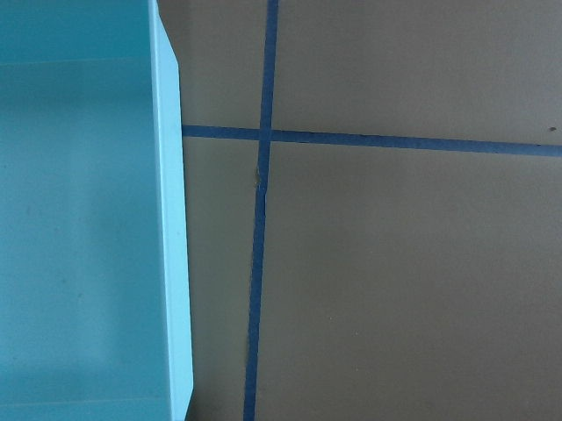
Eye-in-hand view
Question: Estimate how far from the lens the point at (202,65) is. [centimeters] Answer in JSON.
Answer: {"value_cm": 36.8}

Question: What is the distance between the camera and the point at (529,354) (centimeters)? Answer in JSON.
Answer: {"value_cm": 36.8}

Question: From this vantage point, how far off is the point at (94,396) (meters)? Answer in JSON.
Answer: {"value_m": 0.358}

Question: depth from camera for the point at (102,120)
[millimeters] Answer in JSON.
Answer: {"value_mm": 363}

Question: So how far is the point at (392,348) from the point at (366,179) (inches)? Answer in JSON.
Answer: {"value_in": 6.1}

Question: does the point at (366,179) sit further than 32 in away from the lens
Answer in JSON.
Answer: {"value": false}

